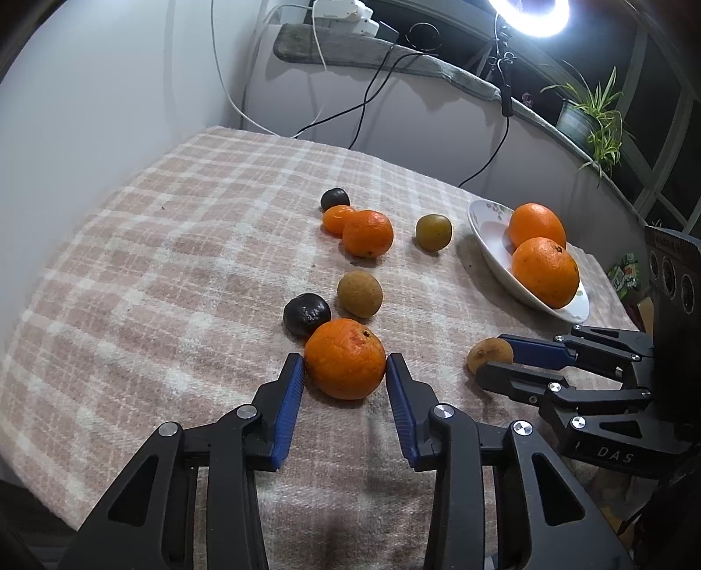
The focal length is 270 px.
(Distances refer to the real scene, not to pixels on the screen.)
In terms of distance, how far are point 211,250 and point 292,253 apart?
5.6 cm

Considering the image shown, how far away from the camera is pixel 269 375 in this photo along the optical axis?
122mm

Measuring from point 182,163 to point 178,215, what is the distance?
0.108m

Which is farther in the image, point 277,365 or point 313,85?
point 313,85

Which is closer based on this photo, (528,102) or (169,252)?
(169,252)

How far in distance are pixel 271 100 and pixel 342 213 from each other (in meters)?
0.406

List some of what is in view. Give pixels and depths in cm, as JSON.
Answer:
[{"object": "woolly pink-and-cream plaid cloth", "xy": [144, 281], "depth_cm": 13.3}]

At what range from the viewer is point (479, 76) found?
377 mm

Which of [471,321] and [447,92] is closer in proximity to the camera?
[471,321]

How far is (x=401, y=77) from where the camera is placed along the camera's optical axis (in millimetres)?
374

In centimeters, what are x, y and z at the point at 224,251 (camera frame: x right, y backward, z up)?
(-8.1, -16.6, 2.6)

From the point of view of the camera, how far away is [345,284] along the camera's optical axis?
153 millimetres

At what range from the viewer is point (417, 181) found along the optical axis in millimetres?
338

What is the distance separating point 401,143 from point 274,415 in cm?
53.8

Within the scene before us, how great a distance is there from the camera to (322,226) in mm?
216

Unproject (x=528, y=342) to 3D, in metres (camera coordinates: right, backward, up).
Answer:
(0.120, -0.145, -0.034)

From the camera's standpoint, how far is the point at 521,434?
6.0cm

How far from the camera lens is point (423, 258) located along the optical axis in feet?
0.730
